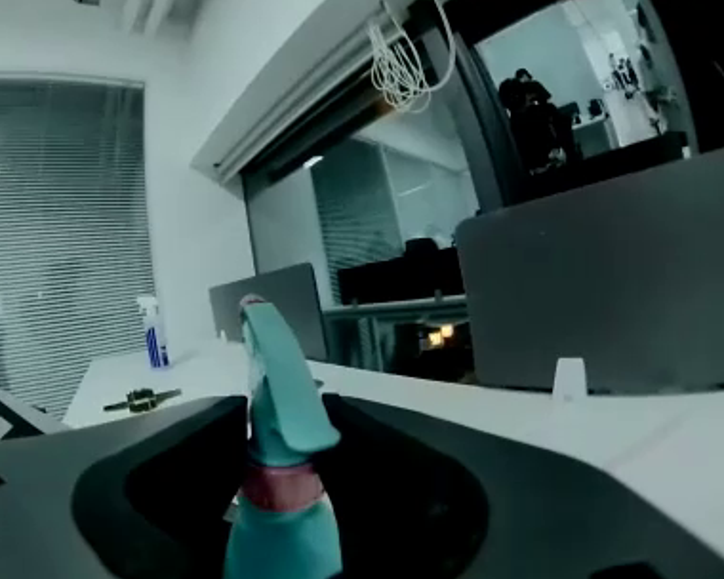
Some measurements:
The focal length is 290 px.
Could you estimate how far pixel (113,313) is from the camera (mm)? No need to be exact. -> about 1080 mm
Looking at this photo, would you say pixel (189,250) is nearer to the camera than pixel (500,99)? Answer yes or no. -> no
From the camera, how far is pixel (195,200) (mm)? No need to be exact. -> about 1396 mm
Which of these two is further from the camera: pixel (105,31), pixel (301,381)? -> pixel (105,31)
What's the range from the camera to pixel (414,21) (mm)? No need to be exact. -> about 699 mm
